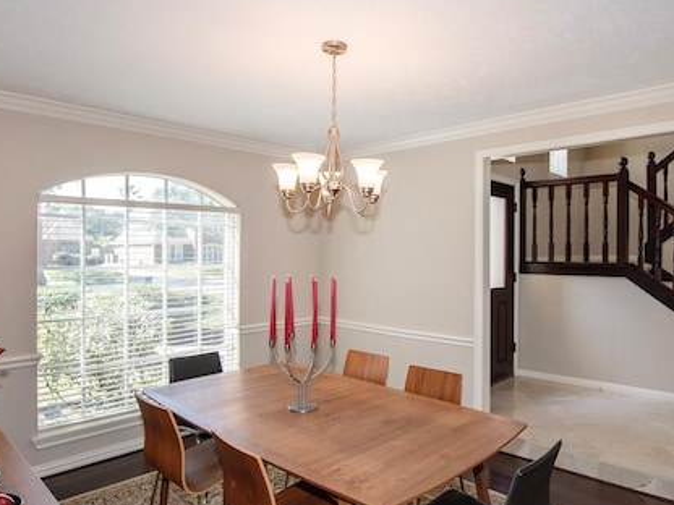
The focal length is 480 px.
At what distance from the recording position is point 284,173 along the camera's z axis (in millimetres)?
2535

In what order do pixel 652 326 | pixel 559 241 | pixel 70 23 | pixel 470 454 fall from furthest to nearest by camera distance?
pixel 559 241, pixel 652 326, pixel 70 23, pixel 470 454

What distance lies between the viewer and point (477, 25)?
2084mm

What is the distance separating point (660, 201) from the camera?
4.38 metres

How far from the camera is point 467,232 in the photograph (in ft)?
12.6

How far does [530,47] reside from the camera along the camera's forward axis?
2.30 m

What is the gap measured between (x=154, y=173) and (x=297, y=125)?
1.19 m

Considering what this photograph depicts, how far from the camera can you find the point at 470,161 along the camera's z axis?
3790 mm

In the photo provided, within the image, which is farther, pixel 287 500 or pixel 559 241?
pixel 559 241

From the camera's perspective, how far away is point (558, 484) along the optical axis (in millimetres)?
3127

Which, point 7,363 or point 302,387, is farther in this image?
point 7,363

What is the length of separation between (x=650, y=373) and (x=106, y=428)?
4.93 metres

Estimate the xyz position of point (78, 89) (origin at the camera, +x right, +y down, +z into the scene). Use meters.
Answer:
(-1.60, -1.02, 3.10)

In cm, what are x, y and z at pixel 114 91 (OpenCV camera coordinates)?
(-140, -102, 312)

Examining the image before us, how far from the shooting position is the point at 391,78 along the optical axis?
2.77 m

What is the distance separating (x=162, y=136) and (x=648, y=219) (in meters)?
4.67

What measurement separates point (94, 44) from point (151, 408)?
69.8 inches

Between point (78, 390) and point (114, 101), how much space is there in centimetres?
208

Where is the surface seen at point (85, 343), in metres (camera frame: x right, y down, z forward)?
(-1.82, 0.67, 3.61)

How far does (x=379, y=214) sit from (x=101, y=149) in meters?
2.33

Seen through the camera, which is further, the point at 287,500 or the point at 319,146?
the point at 319,146

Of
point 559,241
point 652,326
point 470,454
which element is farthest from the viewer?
point 559,241

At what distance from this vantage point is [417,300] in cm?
418
